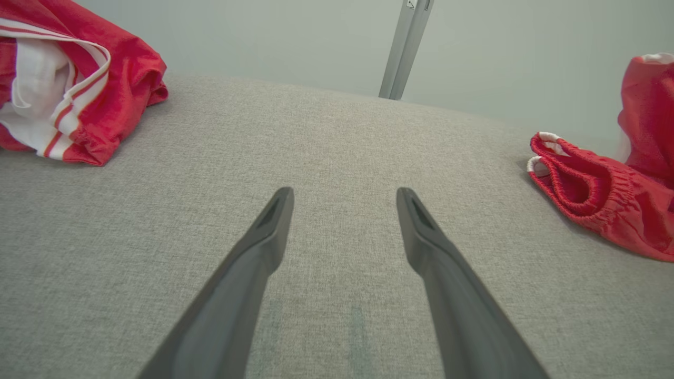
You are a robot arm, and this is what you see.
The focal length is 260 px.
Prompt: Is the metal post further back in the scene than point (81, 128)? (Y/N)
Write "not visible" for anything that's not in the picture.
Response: Y.

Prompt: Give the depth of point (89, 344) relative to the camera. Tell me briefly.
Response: Approximately 12.1 centimeters.

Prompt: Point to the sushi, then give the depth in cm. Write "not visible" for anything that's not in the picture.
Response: not visible

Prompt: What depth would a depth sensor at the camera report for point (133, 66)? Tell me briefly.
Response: 23.5 centimeters from the camera.

